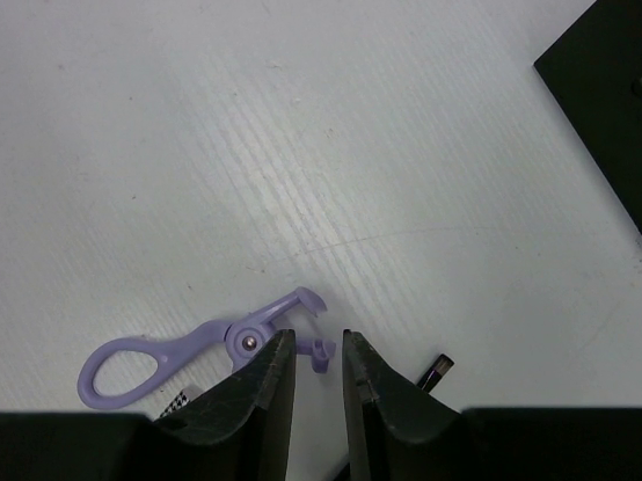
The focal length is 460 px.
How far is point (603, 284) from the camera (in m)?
0.185
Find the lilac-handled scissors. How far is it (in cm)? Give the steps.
Pixel: (245, 336)
Opposite edges: (78, 386), (326, 307)
Apparent size = sqrt((326 - 78)**2 + (386 - 307)**2) = 260 px
Real size ~ 10.1 cm
Distance from the camera = focal length * real size / apparent size = 460 * 10.1 / 260 = 17.9 cm
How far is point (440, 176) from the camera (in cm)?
18.4
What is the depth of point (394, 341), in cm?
18.1
